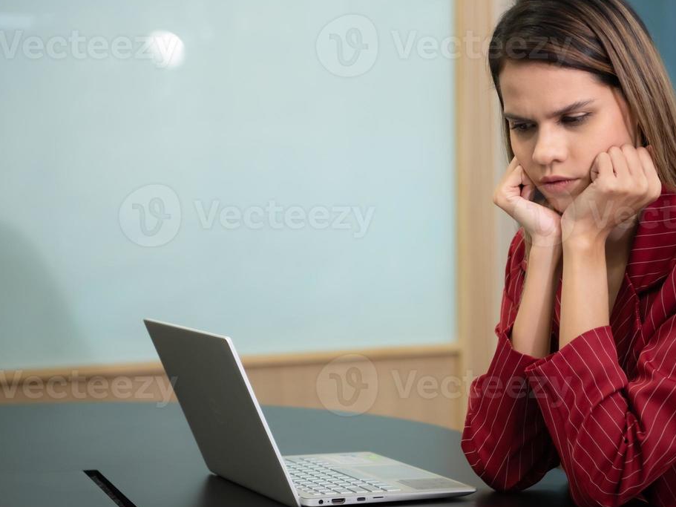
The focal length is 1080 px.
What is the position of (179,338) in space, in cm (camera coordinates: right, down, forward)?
(-22, 12, 153)

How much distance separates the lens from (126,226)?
11.3ft

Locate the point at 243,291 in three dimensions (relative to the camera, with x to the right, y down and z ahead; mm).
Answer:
(-312, 126, 3611)

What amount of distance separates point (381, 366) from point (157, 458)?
2.08m

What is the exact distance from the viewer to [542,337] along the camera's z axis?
1.56 m

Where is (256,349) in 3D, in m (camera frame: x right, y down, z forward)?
(-0.27, 0.32, 3.64)

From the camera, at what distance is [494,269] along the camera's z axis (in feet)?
12.7

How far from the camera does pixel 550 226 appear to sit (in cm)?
162

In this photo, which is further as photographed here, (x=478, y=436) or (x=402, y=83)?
(x=402, y=83)

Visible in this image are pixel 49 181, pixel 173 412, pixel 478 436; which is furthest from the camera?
pixel 49 181

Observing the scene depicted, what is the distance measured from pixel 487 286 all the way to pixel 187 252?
1.09 m

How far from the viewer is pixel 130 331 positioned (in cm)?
346

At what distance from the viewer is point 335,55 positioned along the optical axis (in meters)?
3.69

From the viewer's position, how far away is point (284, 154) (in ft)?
12.0

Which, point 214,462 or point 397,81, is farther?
point 397,81

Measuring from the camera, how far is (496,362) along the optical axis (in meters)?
1.55

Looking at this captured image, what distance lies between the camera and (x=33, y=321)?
3358 mm

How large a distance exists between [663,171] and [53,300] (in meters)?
2.28

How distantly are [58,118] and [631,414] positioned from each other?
7.99ft

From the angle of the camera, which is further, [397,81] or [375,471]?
[397,81]

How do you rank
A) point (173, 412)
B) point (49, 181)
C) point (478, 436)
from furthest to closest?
1. point (49, 181)
2. point (173, 412)
3. point (478, 436)

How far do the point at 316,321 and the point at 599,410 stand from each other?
2.39 m

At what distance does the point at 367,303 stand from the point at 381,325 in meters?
0.09
